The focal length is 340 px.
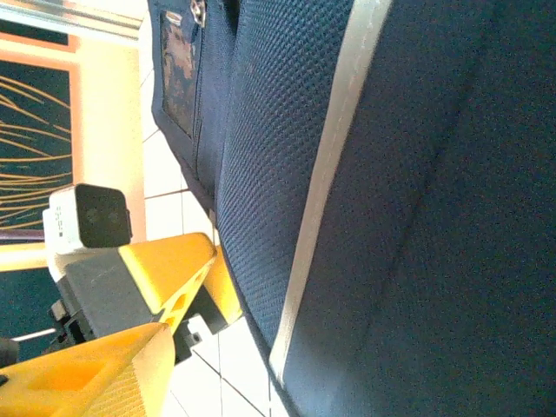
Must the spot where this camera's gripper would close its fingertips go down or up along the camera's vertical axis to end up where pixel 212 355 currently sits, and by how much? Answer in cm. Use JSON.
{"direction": "down", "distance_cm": 12.3}

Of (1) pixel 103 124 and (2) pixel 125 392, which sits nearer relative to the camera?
(2) pixel 125 392

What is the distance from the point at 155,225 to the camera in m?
0.561

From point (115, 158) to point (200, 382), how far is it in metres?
0.436

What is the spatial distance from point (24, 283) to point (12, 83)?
334 millimetres

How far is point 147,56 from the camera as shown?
22.23 inches

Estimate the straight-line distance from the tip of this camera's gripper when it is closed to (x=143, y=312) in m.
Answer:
0.080

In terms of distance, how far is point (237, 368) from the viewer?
324 mm

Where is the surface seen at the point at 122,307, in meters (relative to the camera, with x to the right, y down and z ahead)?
(-0.068, 0.041, 0.149)

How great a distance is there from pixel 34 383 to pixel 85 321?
109mm

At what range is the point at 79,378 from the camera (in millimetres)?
72

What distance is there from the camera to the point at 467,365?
6.6 cm

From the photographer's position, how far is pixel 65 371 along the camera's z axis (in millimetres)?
70

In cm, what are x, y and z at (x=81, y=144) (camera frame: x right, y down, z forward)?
(-35.5, -12.2, 61.5)

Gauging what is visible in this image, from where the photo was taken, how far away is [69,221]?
8.25 inches

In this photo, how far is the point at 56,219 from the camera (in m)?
0.213

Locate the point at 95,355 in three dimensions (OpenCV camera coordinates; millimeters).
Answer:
(-38, 30, 71)

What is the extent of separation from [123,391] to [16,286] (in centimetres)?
64.4

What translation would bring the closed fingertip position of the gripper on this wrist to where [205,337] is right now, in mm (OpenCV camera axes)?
(-54, 55, 151)

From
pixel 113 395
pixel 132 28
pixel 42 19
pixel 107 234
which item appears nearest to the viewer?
pixel 113 395

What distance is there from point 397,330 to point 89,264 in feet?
0.448

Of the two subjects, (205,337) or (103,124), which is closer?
(205,337)

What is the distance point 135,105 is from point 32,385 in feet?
2.238

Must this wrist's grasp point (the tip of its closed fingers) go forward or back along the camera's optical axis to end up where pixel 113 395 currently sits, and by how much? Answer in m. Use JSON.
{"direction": "back", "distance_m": 0.030}

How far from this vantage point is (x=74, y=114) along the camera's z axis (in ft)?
2.005

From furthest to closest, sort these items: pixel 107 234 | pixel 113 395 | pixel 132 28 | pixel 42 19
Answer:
pixel 132 28
pixel 42 19
pixel 107 234
pixel 113 395

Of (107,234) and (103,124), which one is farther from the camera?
(103,124)
